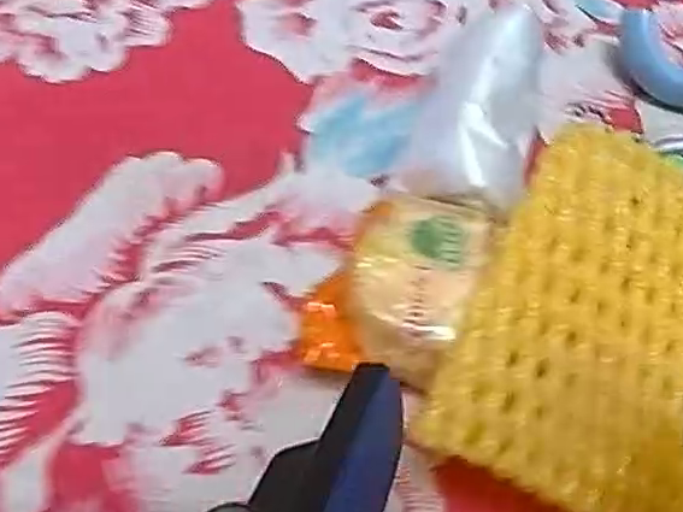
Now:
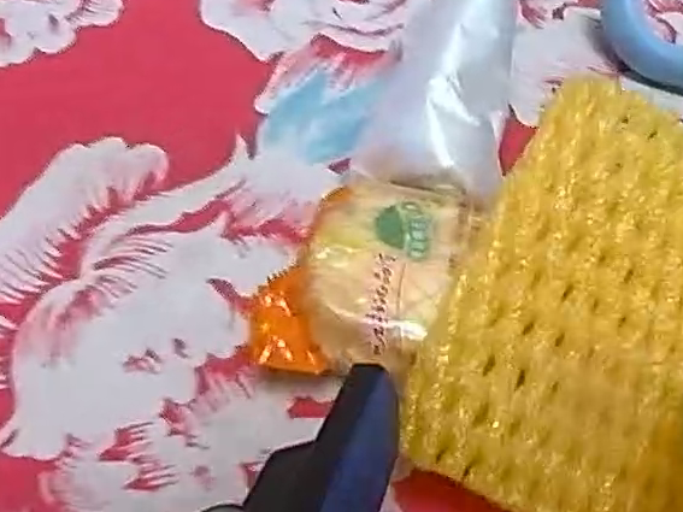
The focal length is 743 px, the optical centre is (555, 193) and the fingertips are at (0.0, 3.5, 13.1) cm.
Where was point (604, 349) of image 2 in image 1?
[609, 346]
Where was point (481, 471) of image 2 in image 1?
[509, 454]
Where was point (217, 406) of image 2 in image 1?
[273, 394]
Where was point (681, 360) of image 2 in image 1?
[678, 356]
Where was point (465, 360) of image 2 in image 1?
[490, 358]
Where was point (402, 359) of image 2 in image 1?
[434, 359]
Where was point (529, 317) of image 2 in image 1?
[545, 318]
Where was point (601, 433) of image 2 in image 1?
[613, 421]
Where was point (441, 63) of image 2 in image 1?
[474, 90]
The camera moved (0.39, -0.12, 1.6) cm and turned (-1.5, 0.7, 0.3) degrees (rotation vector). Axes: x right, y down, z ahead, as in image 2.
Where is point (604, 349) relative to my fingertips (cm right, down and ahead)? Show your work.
Same point in image 1: (609, 346)
Lens distortion: small
Corrected for the turn = (609, 346) rotated by (1.5, -0.7, -0.3) degrees = (600, 325)
Parallax in y = 325 - 349 = -24 px
Pixels from centre = 325 - 193 = 132 px
Depth = (focal length * move down - pixels from centre * move ahead) / parallax = (743 * (-0.12) - 132 * 1.6) / (-24) = (-89.16 - 211.2) / (-24) = -300.36 / (-24) = 12.5 cm
Right of the camera = (x - centre x) * depth / focal length = (604 - 555) * 12.5 / 743 = 0.8 cm
Down from the camera = (y - centre y) * depth / focal length = (349 - 193) * 12.5 / 743 = 2.6 cm
From the fingertips = (right, down, depth) - fingertips = (0.8, 2.6, 12.5) - (0.0, 3.5, 13.1) = (0.8, -0.9, -0.6) cm
Is that point where the fingertips would close? yes
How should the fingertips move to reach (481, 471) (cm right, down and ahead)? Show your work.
Same point in image 1: (509, 454)
Lens distortion: too large to triangulate
Depth: about 11.8 cm
Right of the camera: about -1.2 cm
Down from the camera: about 4.7 cm
From the fingertips = (right, down, depth) - fingertips = (-1.2, 4.7, 11.8) - (0.0, 3.5, 13.1) = (-1.2, 1.2, -1.3) cm
Is that point where the fingertips would close? yes
